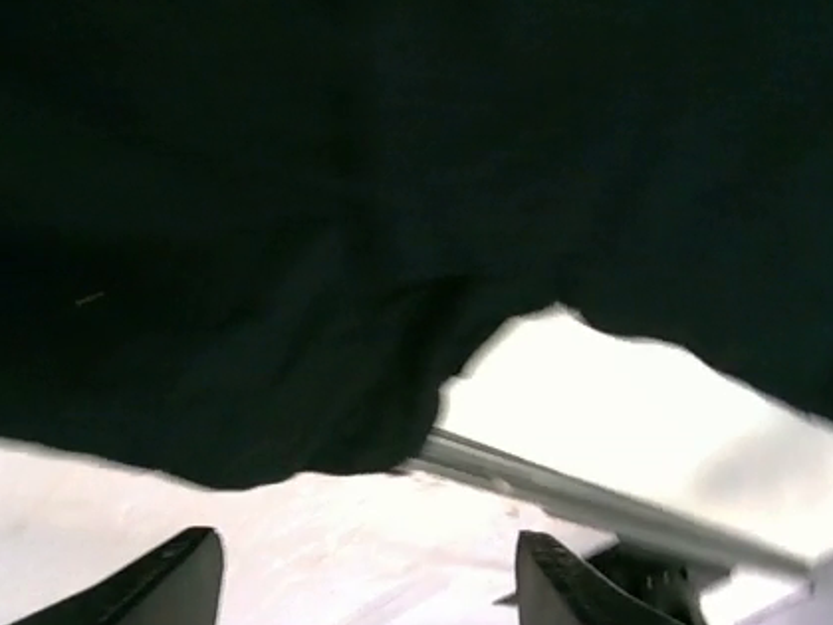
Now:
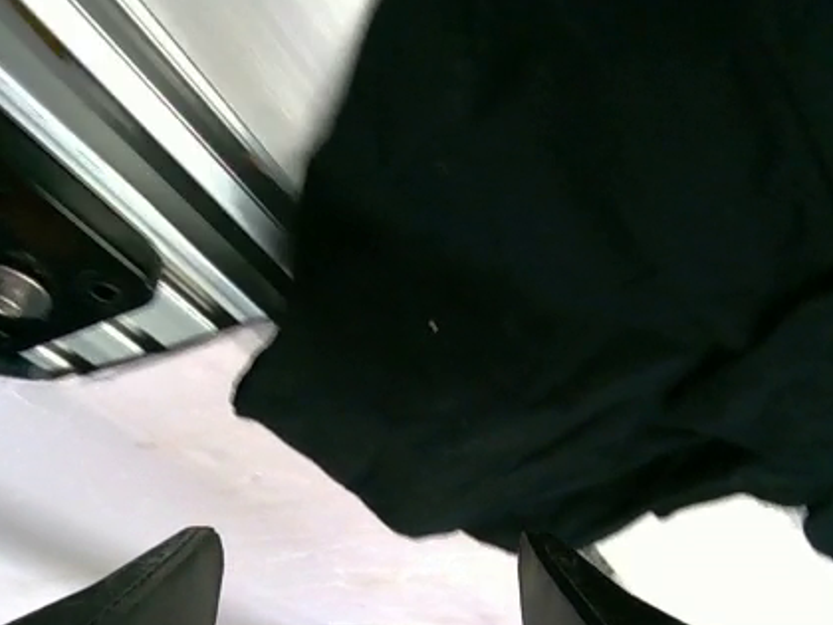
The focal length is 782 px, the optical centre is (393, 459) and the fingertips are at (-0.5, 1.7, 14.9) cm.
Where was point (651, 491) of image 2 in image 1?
[425, 354]
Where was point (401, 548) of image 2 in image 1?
[301, 515]
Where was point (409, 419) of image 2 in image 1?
[119, 384]
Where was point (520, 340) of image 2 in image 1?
[174, 277]
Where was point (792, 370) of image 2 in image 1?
[412, 186]
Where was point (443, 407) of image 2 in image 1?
[137, 361]
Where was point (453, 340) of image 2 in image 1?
[113, 307]
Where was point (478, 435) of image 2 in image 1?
[192, 370]
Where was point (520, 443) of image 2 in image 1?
[252, 362]
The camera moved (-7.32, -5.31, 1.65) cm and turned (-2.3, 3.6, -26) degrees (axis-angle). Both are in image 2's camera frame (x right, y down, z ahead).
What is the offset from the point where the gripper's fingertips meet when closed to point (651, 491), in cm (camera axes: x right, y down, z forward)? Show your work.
In image 1: (425, 354)
Lens distortion: small
Corrected for the turn = (425, 354) rotated by (2.3, -3.6, 26) degrees = (428, 337)
Parallax in x = 428 − 651 = -223 px
Pixels from centre = 428 − 393 = 35 px
Depth = (focal length × move right − pixels from centre × move ahead) / parallax = (782 × (-7.32) − 35 × 1.65) / (-223) = (-5724.24 − 57.75) / (-223) = -5781.99 / (-223) = 25.9 cm
Right of the camera = (x − centre x) × depth / focal length = (651 − 393) × 25.9 / 782 = 8.5 cm
Down from the camera = (y − centre y) × depth / focal length = (491 − 459) × 25.9 / 782 = 1.1 cm
Offset = (right, down, depth) − fingertips = (8.5, 1.1, 25.9) − (-0.5, 1.7, 14.9) = (9.0, -0.6, 11.0) cm
Would closing now pinch that exact spot? no
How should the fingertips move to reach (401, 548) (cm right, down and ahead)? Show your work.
In image 1: (301, 515)
Lens distortion: small
Corrected for the turn = (301, 515) rotated by (2.3, -3.6, 26) degrees = (244, 428)
Parallax in x = 244 − 401 = -157 px
Pixels from centre = 244 − 393 = -149 px
Depth = (focal length × move right − pixels from centre × move ahead) / parallax = (782 × (-7.32) − (-149) × 1.65) / (-157) = (-5724.24 − (-245.85)) / (-157) = -5478.39 / (-157) = 34.9 cm
Right of the camera = (x − centre x) × depth / focal length = (401 − 393) × 34.9 / 782 = 0.4 cm
Down from the camera = (y − centre y) × depth / focal length = (548 − 459) × 34.9 / 782 = 4.0 cm
Offset = (right, down, depth) − fingertips = (0.4, 4.0, 34.9) − (-0.5, 1.7, 14.9) = (0.9, 2.3, 20.0) cm
Would closing now pinch that exact spot? no
